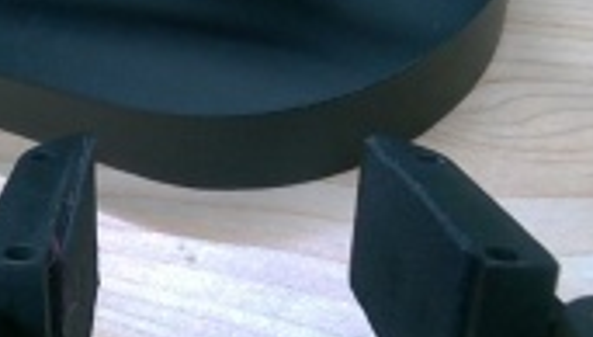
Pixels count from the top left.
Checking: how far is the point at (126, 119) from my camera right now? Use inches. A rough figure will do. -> 7in.
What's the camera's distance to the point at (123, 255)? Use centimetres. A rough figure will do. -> 19cm.
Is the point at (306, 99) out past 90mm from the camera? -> Yes.
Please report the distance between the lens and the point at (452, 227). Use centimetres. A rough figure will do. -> 8cm.
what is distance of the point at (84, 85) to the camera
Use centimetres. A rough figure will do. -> 22cm.
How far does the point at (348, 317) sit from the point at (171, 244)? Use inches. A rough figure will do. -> 2in.
